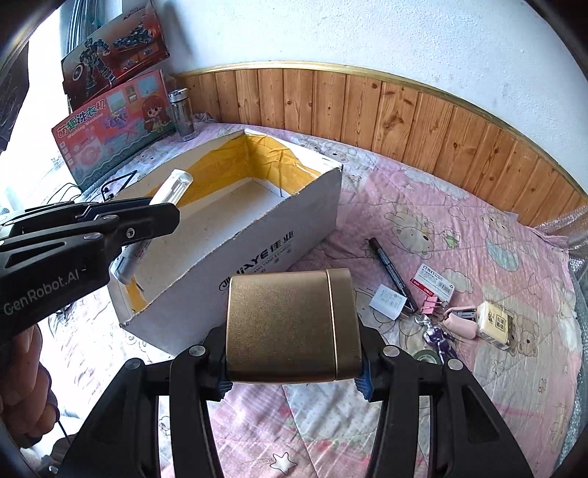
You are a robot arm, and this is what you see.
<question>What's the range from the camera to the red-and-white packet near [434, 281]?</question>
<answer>0.284m.</answer>
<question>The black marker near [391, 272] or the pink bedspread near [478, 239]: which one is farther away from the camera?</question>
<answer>The pink bedspread is more distant.</answer>
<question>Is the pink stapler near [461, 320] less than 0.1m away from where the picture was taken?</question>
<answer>No.</answer>
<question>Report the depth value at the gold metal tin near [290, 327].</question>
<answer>Estimated at 0.082m.</answer>
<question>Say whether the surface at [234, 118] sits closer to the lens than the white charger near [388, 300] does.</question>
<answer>No.</answer>
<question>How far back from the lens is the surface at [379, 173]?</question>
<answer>Roughly 0.485m.</answer>
